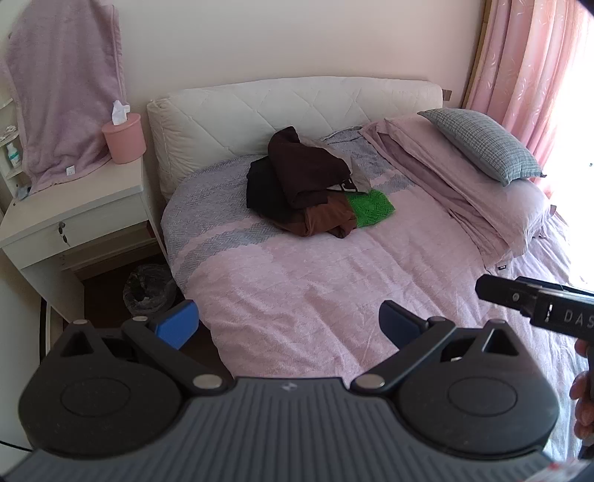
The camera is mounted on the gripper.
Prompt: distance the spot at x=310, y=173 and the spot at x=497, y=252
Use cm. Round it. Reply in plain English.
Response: Straight line: 63 cm.

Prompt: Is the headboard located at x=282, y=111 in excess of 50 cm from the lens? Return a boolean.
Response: true

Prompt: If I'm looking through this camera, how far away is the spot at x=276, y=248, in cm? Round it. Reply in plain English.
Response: Depth: 68 cm.

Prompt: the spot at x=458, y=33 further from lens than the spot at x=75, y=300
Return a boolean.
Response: true

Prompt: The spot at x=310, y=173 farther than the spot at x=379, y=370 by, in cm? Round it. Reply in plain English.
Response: 68 cm farther.

